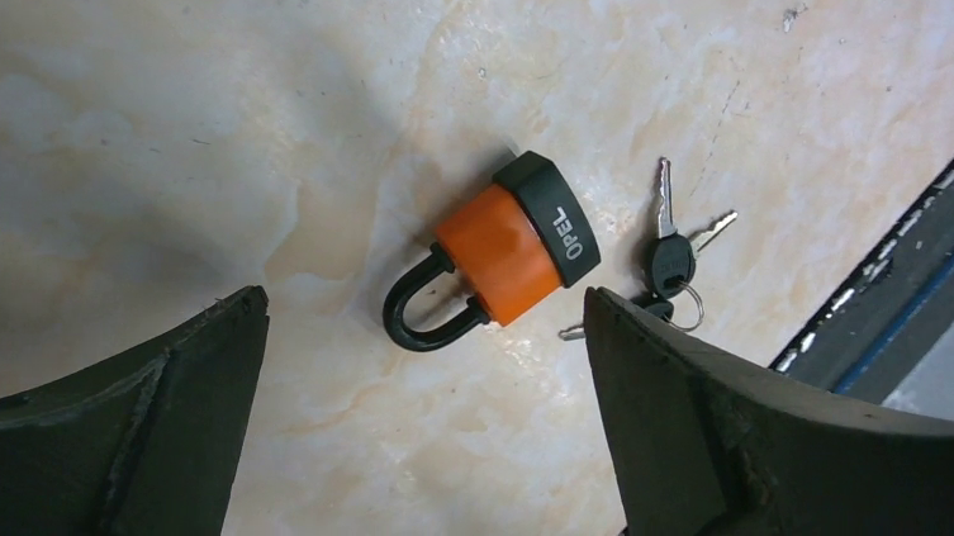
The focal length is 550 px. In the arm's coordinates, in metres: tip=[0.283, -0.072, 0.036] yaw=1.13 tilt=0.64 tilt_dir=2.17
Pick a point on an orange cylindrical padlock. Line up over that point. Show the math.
Orange cylindrical padlock: at (516, 238)
Spot straight below the gripper: (390, 262)
Gap right in the picture ≈ 0.034 m
Gap up in the picture ≈ 0.010 m
Picture right, in the arm's axes = (cos(yaw), sin(yaw)) = (cos(1.13), sin(1.13)) = (0.427, 0.904)
Picture up, in the arm's axes = (-sin(yaw), cos(yaw)) = (-0.904, 0.427)
Move = gap right × picture right + gap up × picture up = 0.034 × (0.427, 0.904) + 0.010 × (-0.904, 0.427) = (0.005, 0.035) m
Goal = tip + move = (0.283, -0.072) + (0.005, 0.035) = (0.288, -0.037) m
Distance to move = √(0.005² + 0.035²) = 0.035 m
Already lined up (within 0.02 m)? 0.035 ≥ 0.02, so no
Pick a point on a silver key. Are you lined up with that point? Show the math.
Silver key: at (664, 216)
Spot straight below the gripper: (390, 262)
Gap right in the picture ≈ 0.115 m
Gap up in the picture ≈ 0.003 m
Picture right, in the arm's axes = (cos(yaw), sin(yaw)) = (cos(1.13), sin(1.13)) = (0.427, 0.904)
Picture up, in the arm's axes = (-sin(yaw), cos(yaw)) = (-0.904, 0.427)
Move = gap right × picture right + gap up × picture up = 0.115 × (0.427, 0.904) + 0.003 × (-0.904, 0.427) = (0.046, 0.105) m
Goal = tip + move = (0.283, -0.072) + (0.046, 0.105) = (0.329, 0.033) m
Distance to move = √(0.046² + 0.105²) = 0.115 m
Lined up (within 0.02 m)? 0.115 ≥ 0.02, so no
